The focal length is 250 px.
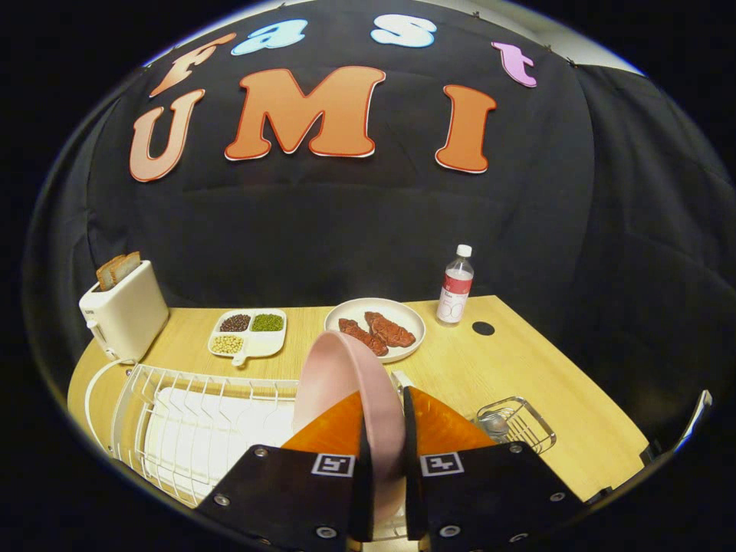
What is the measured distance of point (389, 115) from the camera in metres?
0.455

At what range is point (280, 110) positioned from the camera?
16.30 inches

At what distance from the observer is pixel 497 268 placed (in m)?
0.683

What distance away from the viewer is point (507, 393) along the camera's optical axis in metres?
0.322

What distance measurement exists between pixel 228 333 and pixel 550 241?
0.896 meters

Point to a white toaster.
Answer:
[125, 310]

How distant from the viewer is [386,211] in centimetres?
56.4

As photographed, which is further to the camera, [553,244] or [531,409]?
[553,244]

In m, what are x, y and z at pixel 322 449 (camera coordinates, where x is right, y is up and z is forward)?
(-0.019, -0.075, 0.073)

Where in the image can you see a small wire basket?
(518, 424)

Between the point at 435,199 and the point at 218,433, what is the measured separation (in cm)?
68.0

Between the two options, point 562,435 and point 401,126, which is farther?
point 401,126

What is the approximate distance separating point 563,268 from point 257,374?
2.930 feet

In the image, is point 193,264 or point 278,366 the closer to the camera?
point 278,366

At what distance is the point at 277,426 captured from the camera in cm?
26.5

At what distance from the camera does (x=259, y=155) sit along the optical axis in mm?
461

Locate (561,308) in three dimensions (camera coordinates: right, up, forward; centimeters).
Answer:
(68.5, -12.5, 69.1)

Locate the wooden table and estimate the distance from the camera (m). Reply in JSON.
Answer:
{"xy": [563, 383], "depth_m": 0.315}

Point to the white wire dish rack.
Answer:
(195, 422)

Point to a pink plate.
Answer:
(349, 376)

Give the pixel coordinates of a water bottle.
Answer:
(455, 287)

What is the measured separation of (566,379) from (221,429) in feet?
1.937

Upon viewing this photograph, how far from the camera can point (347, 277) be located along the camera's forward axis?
0.625 metres
